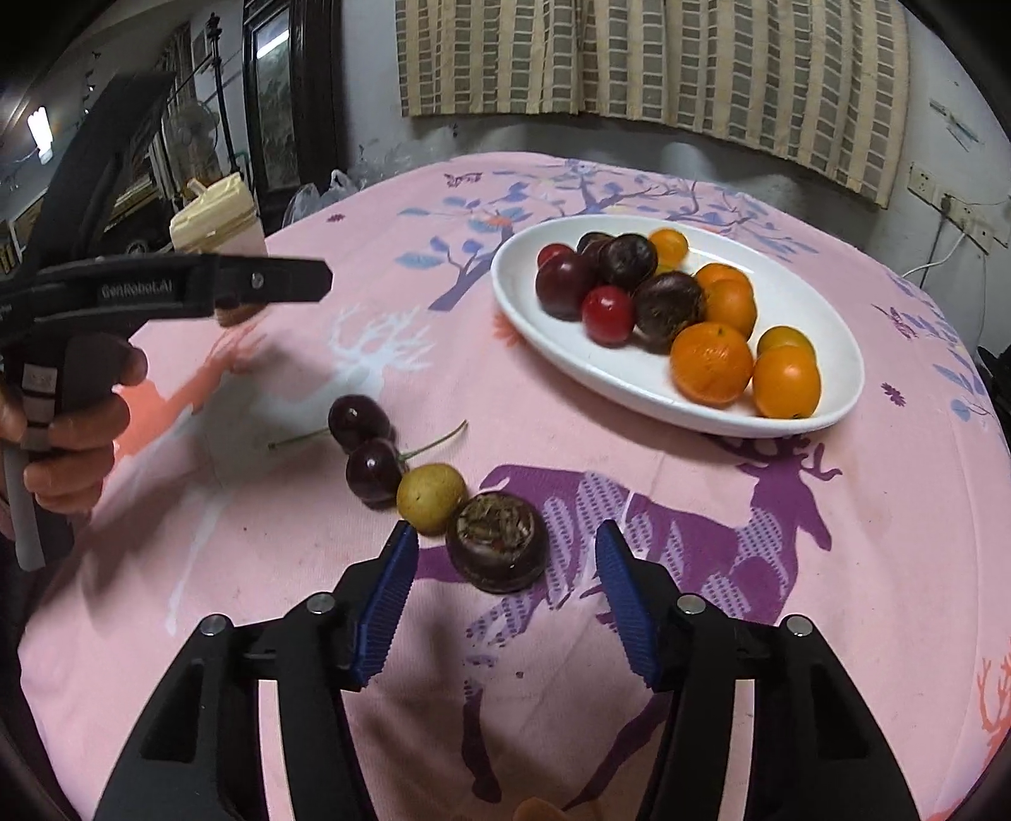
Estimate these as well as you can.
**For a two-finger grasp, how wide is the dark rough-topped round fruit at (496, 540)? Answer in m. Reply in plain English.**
The physical width of the dark rough-topped round fruit at (496, 540) comes out to 0.037 m.

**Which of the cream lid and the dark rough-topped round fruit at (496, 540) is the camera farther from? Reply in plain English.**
From the camera's viewpoint, the farther of the cream lid and the dark rough-topped round fruit at (496, 540) is the cream lid.

